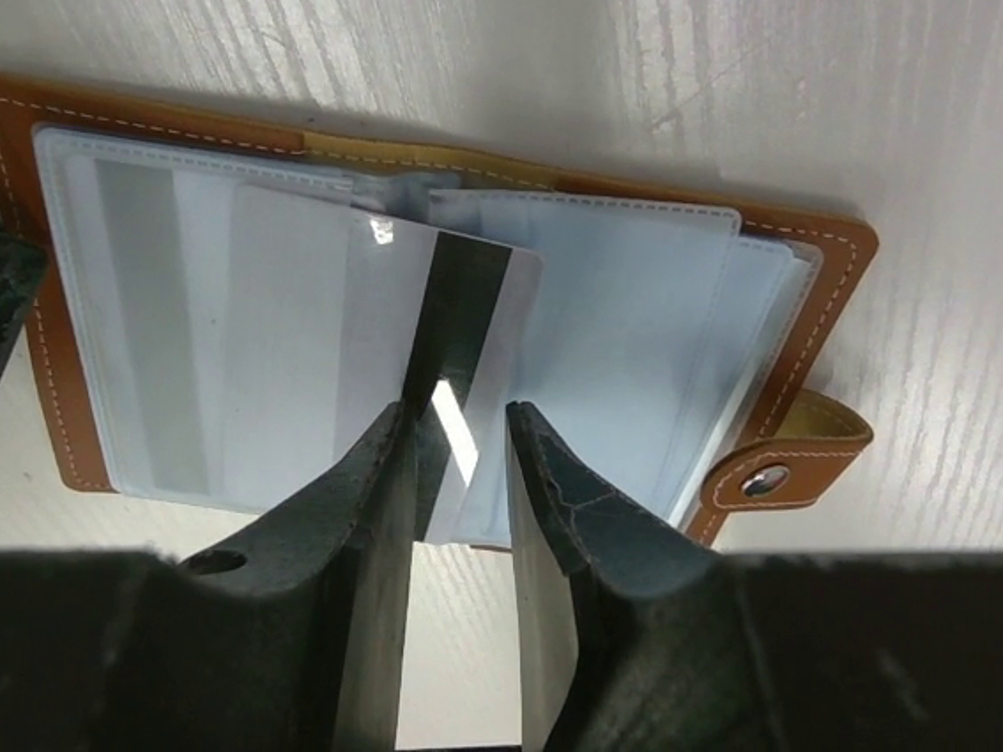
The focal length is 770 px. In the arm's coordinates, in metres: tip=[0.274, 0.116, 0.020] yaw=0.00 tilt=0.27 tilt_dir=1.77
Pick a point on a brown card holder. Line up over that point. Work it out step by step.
Brown card holder: at (805, 434)
Going straight down, the gripper lands at: (462, 370)
Offset right in the picture ≈ 0.074 m
Offset up in the picture ≈ -0.014 m
Picture right, in the arm's axes = (cos(yaw), sin(yaw)) = (cos(0.00), sin(0.00)) = (1.000, 0.000)
Picture up, in the arm's axes = (-sin(yaw), cos(yaw)) = (0.000, 1.000)
Move = offset right * picture right + offset up * picture up = 0.074 * (1.000, 0.000) + (-0.014) * (0.000, 1.000) = (0.074, -0.014) m
Goal = tip + move = (0.274, 0.116) + (0.074, -0.014) = (0.348, 0.102) m
Distance to move = sqrt(0.074^2 + (-0.014)^2) = 0.075 m
Lined up to begin with (within 0.02 m)? 0.075 >= 0.02, so no
